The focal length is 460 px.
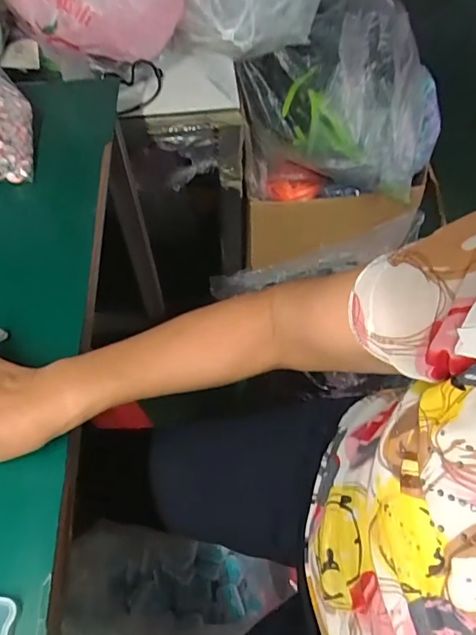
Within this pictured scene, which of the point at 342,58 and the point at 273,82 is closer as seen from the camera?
the point at 342,58

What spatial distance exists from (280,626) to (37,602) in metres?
0.280

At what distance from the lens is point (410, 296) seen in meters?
0.281

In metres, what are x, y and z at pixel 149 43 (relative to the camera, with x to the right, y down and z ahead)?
(-0.155, -0.480, 0.810)

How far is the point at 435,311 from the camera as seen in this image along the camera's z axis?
26.7 cm

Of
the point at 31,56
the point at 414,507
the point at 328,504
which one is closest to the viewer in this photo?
the point at 414,507

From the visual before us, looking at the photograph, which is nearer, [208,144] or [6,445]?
[6,445]

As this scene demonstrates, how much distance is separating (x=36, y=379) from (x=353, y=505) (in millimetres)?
268

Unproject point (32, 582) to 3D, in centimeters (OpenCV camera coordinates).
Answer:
(-14.1, 18.2, 30.9)

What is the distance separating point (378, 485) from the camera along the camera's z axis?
0.324 metres

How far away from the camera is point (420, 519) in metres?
0.286

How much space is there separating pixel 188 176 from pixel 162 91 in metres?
0.149

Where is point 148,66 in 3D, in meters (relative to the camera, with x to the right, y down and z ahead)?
(-0.152, -0.422, 0.776)

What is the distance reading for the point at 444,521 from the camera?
0.261m

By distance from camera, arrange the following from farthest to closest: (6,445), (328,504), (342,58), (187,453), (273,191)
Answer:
(273,191) > (342,58) > (187,453) > (328,504) > (6,445)

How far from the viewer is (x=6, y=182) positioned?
540 millimetres

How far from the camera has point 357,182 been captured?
3.076 feet

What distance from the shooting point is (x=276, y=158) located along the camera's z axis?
92.6cm

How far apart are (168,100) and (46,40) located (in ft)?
0.734

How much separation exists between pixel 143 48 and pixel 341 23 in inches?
14.29

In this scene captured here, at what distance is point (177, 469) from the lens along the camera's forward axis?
548mm

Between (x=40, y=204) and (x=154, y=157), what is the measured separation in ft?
0.988

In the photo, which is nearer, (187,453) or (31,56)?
(187,453)
